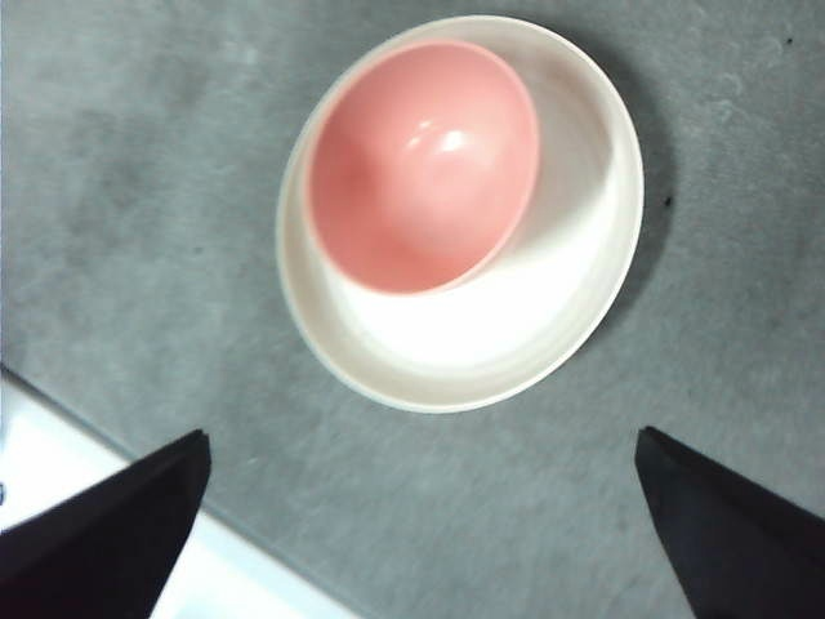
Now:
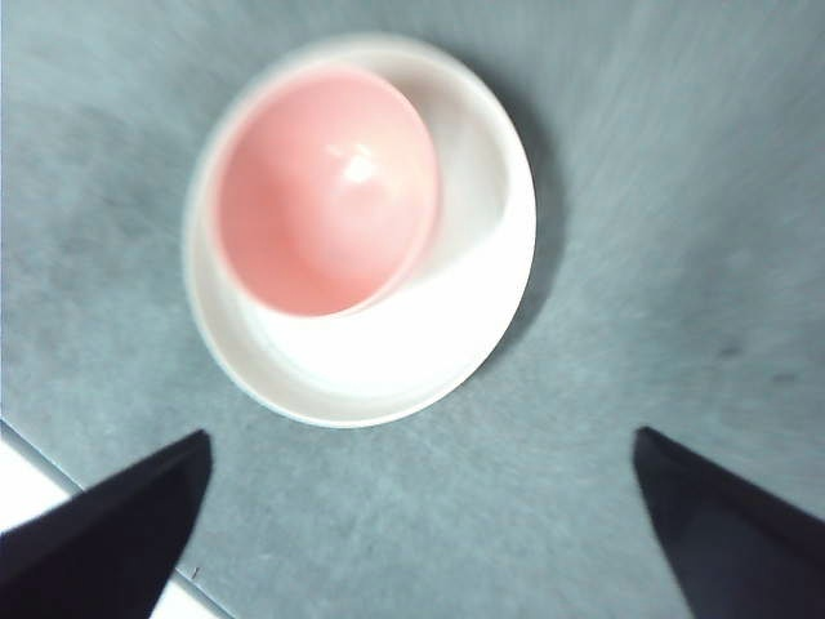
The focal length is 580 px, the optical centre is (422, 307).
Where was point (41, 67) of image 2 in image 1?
[46, 86]
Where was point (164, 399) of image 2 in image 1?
[161, 341]
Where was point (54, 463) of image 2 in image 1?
[80, 415]
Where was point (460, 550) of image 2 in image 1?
[410, 419]
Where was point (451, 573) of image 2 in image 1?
[404, 441]
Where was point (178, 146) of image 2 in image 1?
[154, 124]
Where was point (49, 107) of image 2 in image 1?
[54, 117]
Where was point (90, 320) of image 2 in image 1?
[99, 286]
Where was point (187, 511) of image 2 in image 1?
on the gripper
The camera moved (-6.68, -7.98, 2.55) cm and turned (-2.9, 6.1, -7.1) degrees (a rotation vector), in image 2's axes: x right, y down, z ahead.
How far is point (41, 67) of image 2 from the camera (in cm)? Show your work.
Same point in image 1: (46, 86)
Lens distortion: small
Corrected for the turn = (46, 86) rotated by (2.9, -6.1, 7.1) degrees = (-23, -21)
Shift in y = -21 - 67 = -88 px
Pixels from centre = -21 - 307 = -328 px
Depth = (focal length * move down - pixels from centre * move ahead) / shift = (580 * (-7.98) - (-328) * 2.55) / (-88) = (-4628.4 - (-836.4)) / (-88) = -3792 / (-88) = 43.1 cm
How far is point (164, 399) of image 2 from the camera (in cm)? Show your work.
Same point in image 1: (161, 341)
Lens distortion: small
Corrected for the turn = (161, 341) rotated by (2.9, -6.1, 7.1) degrees = (82, 274)
Shift in y = 274 - 399 = -125 px
Pixels from centre = 274 - 307 = -33 px
Depth = (focal length * move down - pixels from centre * move ahead) / shift = (580 * (-7.98) - (-33) * 2.55) / (-125) = (-4628.4 - (-84.15)) / (-125) = -4544.25 / (-125) = 36.4 cm
